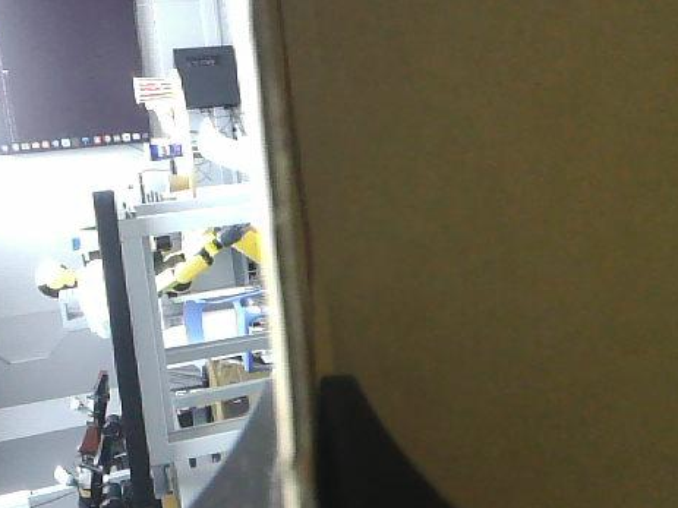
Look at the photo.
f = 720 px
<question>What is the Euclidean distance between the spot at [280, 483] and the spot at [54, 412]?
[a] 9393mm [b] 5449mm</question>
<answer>[b]</answer>
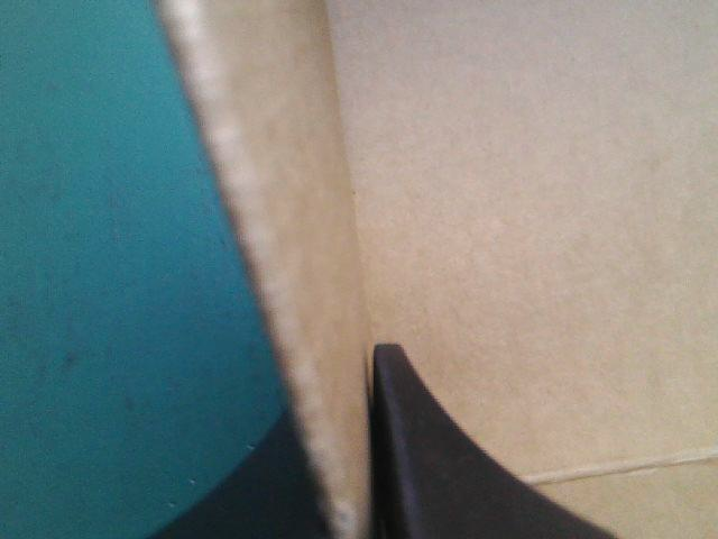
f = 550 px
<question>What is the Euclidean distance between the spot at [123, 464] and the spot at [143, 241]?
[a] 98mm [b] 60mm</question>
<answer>[a]</answer>
